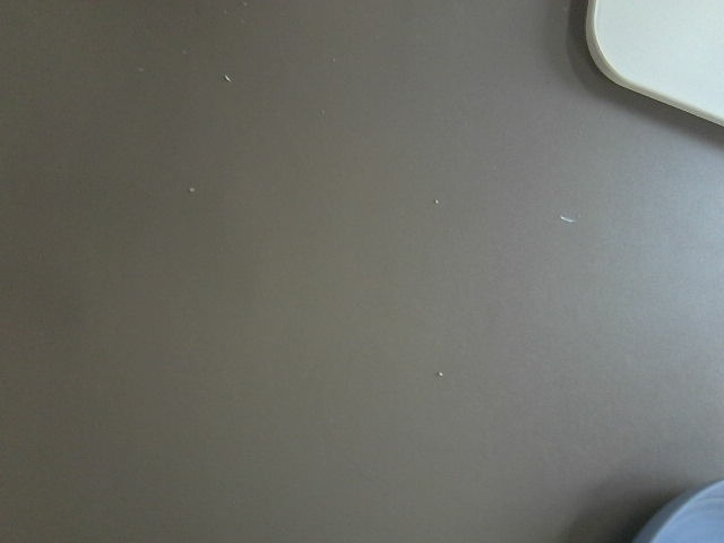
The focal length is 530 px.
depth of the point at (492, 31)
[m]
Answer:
Approximately 0.320 m.
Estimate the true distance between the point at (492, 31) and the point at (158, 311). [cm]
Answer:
Approximately 25.2 cm.
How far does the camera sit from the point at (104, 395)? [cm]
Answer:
Approximately 24.2 cm.
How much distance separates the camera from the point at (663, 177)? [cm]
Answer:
Approximately 35.3 cm.
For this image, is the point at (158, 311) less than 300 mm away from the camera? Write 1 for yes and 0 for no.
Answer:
1
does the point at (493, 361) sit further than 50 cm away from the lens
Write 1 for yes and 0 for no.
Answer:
0
